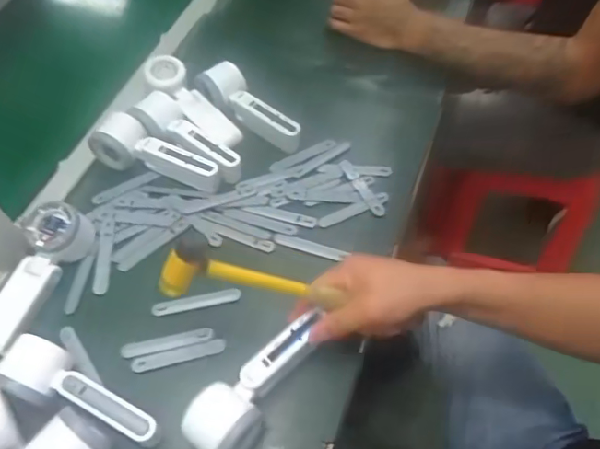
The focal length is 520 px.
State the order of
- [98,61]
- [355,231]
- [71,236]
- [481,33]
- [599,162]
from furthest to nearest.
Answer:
[98,61], [599,162], [481,33], [355,231], [71,236]

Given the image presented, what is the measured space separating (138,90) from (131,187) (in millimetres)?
149

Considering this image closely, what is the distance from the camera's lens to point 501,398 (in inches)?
26.43

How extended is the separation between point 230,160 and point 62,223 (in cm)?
20.1

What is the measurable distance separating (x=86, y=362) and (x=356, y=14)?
61.2cm

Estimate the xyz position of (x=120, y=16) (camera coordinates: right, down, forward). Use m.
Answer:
(-0.589, -0.684, 1.690)

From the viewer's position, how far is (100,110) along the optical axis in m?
2.00

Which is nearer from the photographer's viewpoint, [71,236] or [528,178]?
[71,236]

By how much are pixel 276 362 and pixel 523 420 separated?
0.37 meters

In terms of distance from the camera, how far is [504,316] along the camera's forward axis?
494mm

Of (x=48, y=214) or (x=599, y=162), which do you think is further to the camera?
(x=599, y=162)

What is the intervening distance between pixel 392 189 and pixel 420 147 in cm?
8.3

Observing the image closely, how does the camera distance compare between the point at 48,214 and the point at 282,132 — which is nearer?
the point at 48,214

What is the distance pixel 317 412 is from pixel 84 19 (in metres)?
1.61

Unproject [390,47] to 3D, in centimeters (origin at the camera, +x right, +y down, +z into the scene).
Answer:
(13.7, -26.8, 78.0)

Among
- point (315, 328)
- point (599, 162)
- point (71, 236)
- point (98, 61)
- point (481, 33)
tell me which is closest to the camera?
point (315, 328)

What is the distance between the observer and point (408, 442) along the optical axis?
102.2 cm

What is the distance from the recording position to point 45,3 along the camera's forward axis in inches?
61.51

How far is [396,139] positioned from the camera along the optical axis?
688 millimetres

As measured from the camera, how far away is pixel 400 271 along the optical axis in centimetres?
48.7

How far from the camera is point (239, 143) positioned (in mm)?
670

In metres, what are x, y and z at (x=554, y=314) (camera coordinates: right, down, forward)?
(0.239, 0.084, 0.484)

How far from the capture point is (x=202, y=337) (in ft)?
1.77
